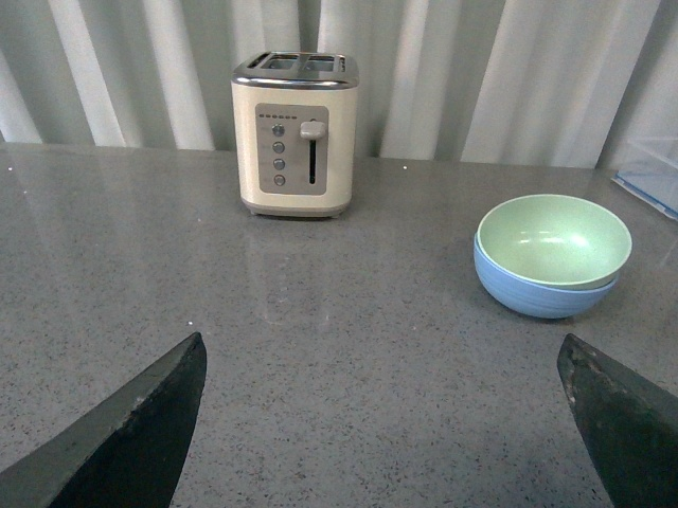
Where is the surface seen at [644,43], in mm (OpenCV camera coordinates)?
(508, -360, 697)

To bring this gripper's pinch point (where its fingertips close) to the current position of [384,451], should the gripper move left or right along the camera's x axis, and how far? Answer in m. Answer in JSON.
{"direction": "right", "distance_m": 0.021}

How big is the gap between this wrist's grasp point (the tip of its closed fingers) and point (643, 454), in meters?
0.055

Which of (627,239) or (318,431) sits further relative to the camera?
(627,239)

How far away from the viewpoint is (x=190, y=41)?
688 millimetres

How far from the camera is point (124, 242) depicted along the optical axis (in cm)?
50.6

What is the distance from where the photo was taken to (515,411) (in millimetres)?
314

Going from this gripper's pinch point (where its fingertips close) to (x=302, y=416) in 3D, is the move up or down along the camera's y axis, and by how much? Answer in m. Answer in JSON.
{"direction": "down", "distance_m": 0.091}

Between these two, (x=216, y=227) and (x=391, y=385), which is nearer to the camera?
(x=391, y=385)

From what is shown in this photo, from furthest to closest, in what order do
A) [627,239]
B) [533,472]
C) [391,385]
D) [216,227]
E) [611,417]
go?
1. [216,227]
2. [627,239]
3. [391,385]
4. [533,472]
5. [611,417]

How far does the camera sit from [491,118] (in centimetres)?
74.8

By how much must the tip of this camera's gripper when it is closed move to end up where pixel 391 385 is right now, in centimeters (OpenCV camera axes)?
(3.2, 7.7, 22.9)

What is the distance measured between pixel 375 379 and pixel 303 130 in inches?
11.09

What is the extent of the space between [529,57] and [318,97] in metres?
0.435

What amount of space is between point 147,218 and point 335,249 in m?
0.261

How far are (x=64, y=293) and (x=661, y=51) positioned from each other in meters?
0.933

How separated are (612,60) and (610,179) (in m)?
0.199

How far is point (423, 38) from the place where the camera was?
664 millimetres

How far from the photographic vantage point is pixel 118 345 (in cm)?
35.6

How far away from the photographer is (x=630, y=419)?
79mm

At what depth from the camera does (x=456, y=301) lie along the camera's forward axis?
16.81 inches

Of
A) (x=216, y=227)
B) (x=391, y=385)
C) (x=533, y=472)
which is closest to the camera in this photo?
(x=533, y=472)

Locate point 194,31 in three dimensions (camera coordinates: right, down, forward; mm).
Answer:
(-234, -372, 681)

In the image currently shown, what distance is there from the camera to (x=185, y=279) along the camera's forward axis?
44.3 cm

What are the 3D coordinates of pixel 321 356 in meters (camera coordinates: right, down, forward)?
(-0.014, 0.081, 0.355)

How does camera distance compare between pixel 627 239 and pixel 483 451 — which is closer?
pixel 483 451

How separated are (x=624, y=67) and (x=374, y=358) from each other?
0.697 metres
